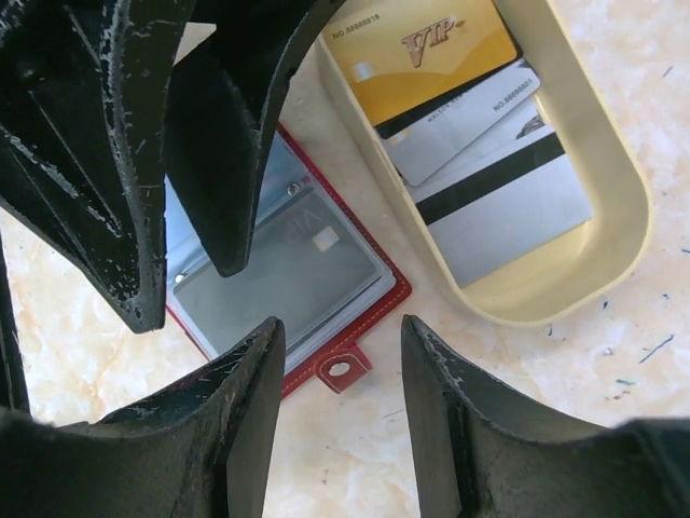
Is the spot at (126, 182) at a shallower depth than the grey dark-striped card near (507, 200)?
Yes
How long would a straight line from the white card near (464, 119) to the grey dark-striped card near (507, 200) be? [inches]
1.8
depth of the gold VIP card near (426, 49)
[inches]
9.0
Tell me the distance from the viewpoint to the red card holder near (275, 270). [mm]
227
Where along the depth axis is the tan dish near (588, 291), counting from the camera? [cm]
20.6
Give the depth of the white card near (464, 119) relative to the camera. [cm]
23.1
